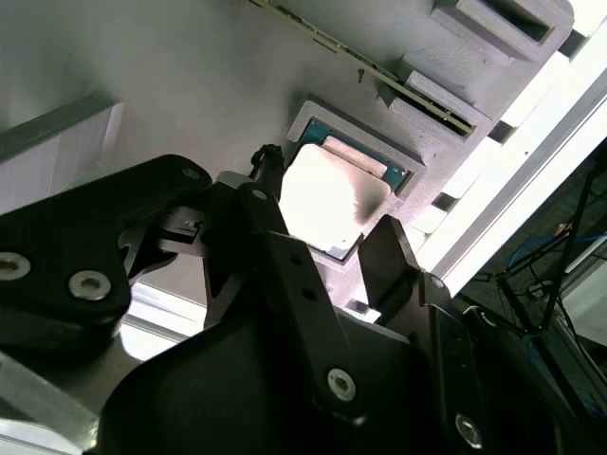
Input: Calculate the distance from the point at (48, 272) to the point at (562, 37). (Unit: cm) A rough figure will do. Spell it out.
Output: sixteen centimetres
Input: Along the optical axis, what's the offset from the point at (48, 272) to the point at (562, 37)? (Unit: cm) A rough figure will do. Spell it out.
Output: six centimetres
Input: Which is nearer to us in this shot, the point at (561, 206) or the point at (490, 205)?
Output: the point at (490, 205)
